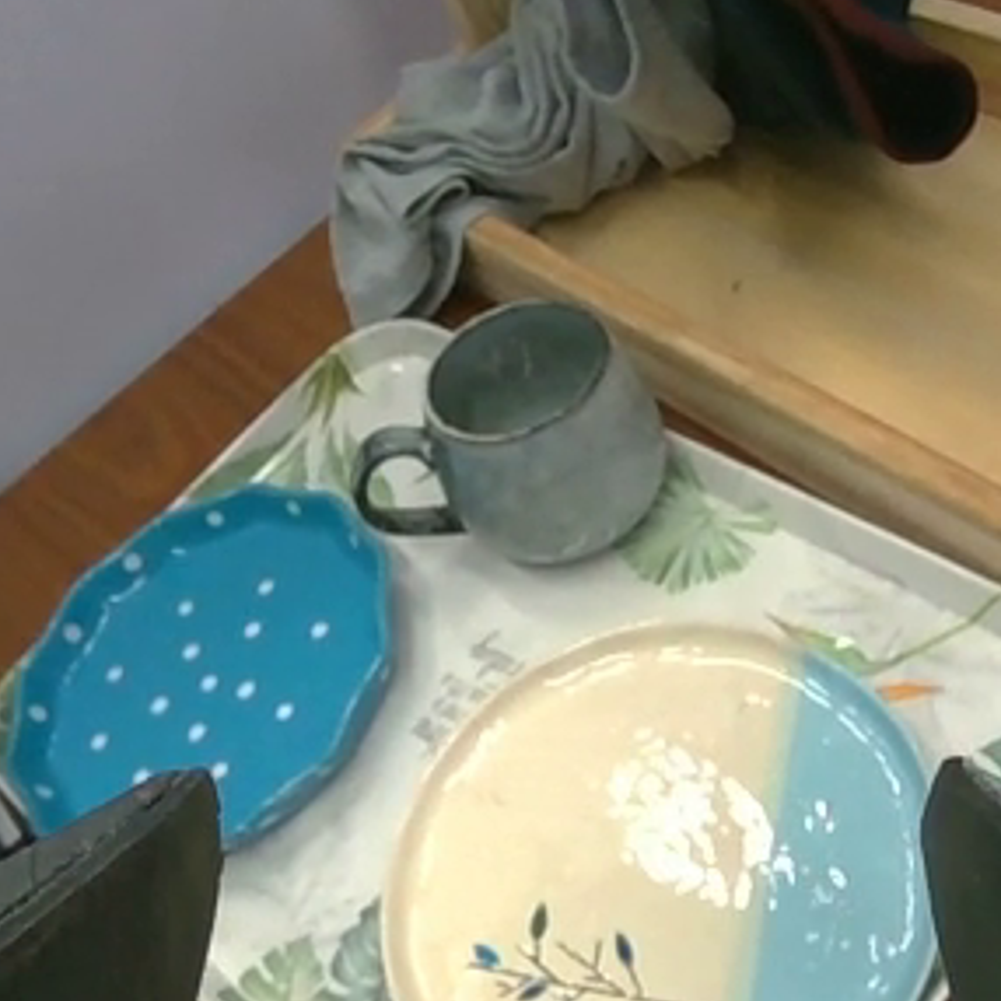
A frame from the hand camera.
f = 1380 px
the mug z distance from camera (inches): 20.9
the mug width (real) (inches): 4.0
